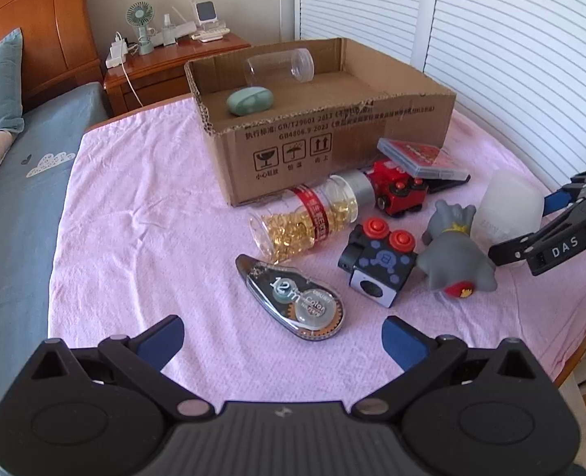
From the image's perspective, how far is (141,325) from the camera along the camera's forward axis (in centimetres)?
19.3

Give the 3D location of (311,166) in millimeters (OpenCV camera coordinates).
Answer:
(16, -62, 261)

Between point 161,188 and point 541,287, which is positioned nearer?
point 541,287

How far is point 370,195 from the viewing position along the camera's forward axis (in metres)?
0.227

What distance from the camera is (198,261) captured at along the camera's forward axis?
229mm

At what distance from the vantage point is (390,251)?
200 mm

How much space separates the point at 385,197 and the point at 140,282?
210mm

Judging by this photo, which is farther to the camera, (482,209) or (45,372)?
(482,209)

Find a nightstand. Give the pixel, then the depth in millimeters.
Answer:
(172, 59), 758 millimeters

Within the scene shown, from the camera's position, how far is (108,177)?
0.300m

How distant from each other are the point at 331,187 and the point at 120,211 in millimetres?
202

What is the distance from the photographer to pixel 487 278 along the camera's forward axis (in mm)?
171

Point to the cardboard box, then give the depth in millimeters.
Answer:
[327,134], 241 millimeters

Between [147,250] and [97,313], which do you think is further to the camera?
[147,250]

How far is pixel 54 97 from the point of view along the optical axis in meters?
0.739

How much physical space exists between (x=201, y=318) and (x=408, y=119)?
0.251 m

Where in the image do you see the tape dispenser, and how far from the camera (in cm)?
[295, 298], 19.6 cm

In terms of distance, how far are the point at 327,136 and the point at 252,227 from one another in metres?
0.098

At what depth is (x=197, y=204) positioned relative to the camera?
0.880ft

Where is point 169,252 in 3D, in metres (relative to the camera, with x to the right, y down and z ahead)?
(-0.100, 0.012, 0.234)
